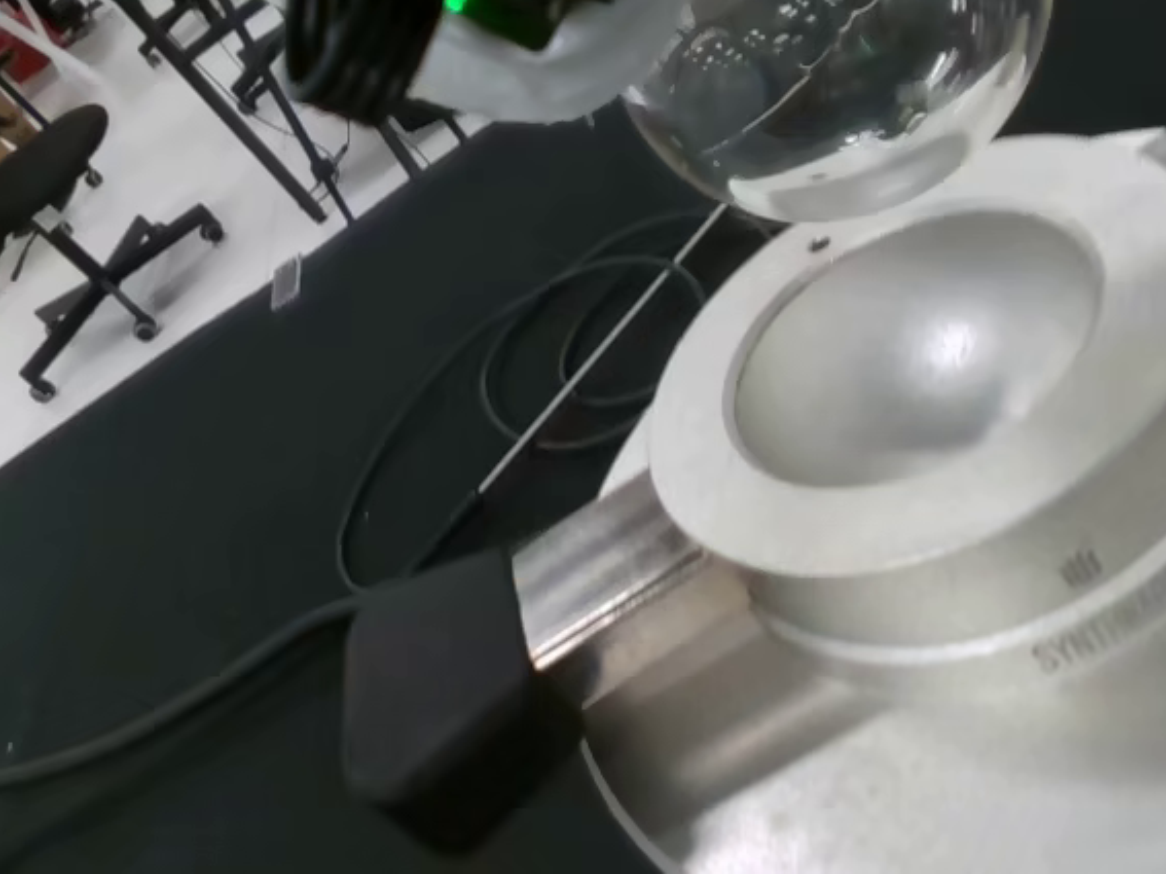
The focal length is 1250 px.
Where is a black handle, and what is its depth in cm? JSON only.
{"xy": [449, 700], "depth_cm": 17.7}
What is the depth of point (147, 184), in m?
3.95
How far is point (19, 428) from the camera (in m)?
3.22
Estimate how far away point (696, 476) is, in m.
0.17
